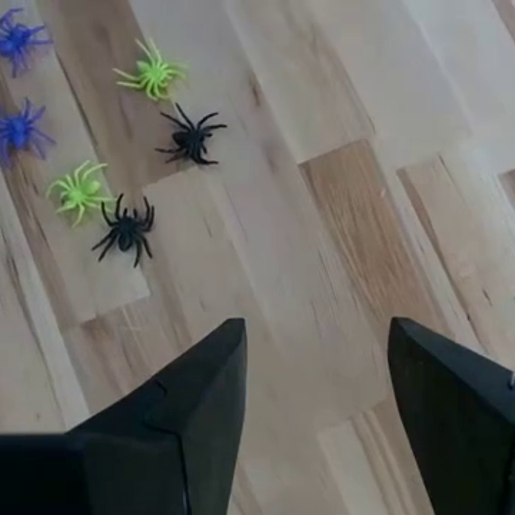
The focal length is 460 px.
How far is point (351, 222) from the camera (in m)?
0.226
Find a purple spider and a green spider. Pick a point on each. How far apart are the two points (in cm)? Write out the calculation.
Purple spider: at (9, 42), depth ≈ 23.2 cm
Green spider: at (79, 188), depth ≈ 22.1 cm
Offset in the image plane ≈ 8.6 cm
Depth offset = 23.2 - 22.1 = 1.1 cm
Straight-line distance = √(offset in the image plane² + depth offset²) = √(8.6² + 1.1²) = 8.7 cm
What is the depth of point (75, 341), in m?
0.211
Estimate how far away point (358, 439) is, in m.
0.210
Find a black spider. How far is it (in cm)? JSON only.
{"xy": [190, 138], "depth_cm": 22.7}
